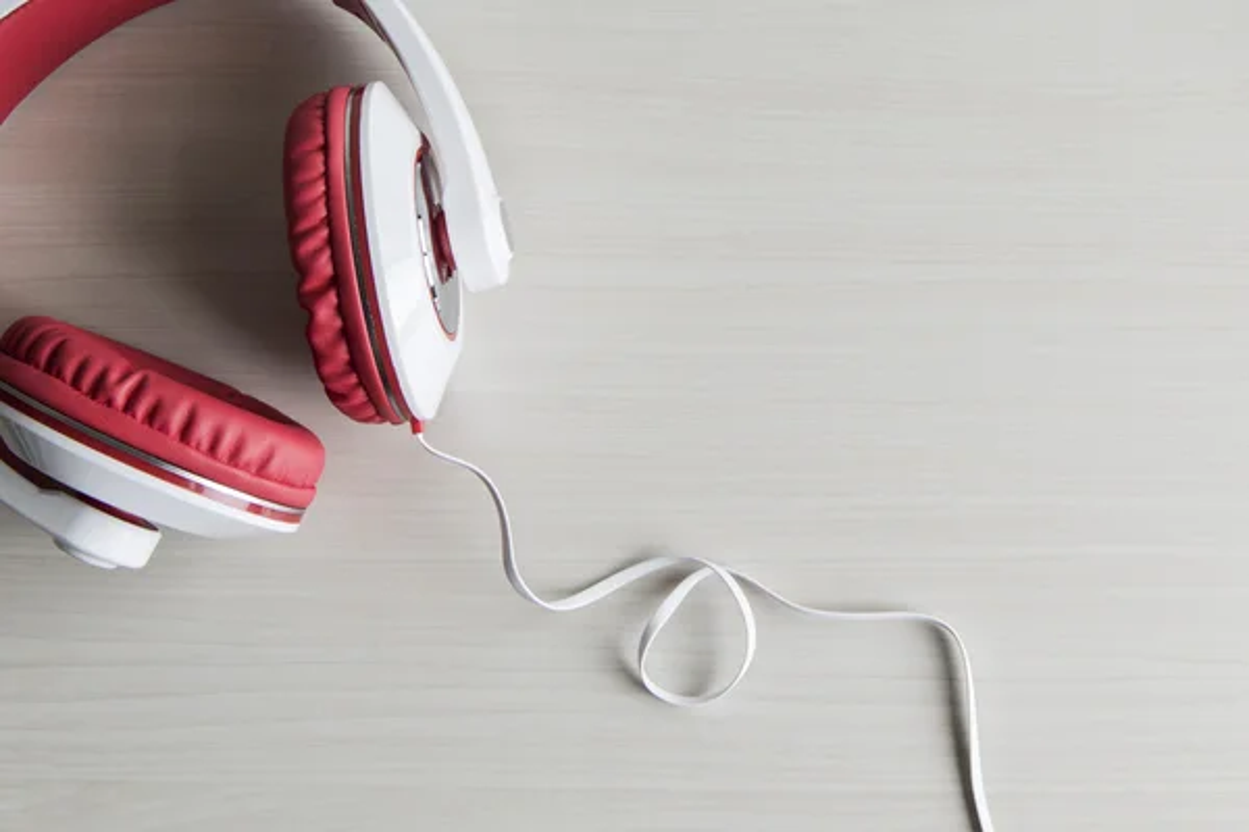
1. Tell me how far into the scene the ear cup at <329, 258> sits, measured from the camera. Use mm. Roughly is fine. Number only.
436
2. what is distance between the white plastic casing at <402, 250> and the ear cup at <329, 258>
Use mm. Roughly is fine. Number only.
17
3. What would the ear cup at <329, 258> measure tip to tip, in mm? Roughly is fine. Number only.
78
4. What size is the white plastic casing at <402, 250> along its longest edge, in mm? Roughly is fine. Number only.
81
